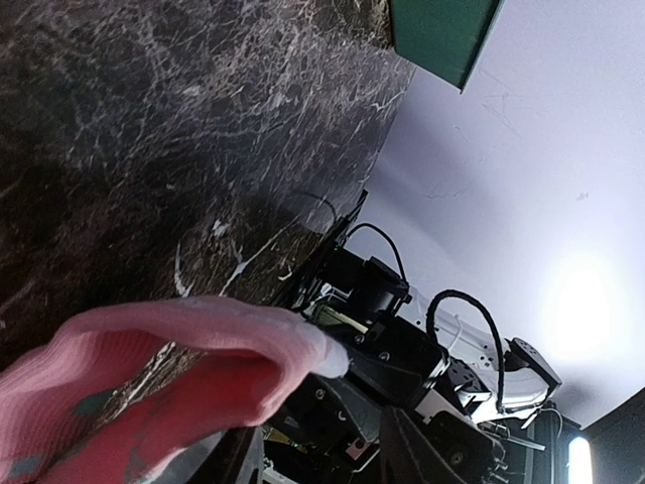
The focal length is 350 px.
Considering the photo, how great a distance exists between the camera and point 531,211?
0.588 m

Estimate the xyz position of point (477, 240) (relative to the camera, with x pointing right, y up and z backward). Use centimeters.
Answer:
(33.7, 0.6, -66.2)

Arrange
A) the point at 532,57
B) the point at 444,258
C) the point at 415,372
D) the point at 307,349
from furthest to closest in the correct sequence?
the point at 444,258, the point at 532,57, the point at 415,372, the point at 307,349

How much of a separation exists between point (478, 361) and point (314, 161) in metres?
0.392

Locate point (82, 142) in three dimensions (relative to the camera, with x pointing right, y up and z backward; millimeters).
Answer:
(-67, 29, -81)

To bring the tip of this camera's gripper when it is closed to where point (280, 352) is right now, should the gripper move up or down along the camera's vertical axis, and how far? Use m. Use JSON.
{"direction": "up", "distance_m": 0.019}

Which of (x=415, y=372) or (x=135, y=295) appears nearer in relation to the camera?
(x=135, y=295)

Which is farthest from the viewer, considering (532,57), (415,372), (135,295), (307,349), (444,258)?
(444,258)

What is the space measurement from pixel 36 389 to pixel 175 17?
0.130 meters

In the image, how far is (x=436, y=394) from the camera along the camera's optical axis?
19.4 centimetres

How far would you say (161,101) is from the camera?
0.338 feet

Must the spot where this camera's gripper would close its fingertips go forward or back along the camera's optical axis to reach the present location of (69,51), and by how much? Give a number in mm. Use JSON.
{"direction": "back", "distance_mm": 29}

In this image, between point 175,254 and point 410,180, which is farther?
point 410,180

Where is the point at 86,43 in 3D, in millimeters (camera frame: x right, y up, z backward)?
(-58, 51, -65)

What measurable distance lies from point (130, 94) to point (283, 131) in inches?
4.86

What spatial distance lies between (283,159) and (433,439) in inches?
7.60

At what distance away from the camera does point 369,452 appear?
0.186 metres

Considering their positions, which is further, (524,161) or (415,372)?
(524,161)

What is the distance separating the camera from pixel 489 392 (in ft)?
0.973

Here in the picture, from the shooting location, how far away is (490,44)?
1.600 ft

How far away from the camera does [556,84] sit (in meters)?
0.468

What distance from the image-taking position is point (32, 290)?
8.6cm

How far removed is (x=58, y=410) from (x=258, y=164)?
0.163 metres

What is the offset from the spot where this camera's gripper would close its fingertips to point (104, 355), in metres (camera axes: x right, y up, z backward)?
(-0.074, 0.013, -0.009)

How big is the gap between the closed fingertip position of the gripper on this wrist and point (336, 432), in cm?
12.5

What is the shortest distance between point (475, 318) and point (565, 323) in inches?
9.19

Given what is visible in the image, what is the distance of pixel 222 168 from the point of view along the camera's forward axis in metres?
0.164
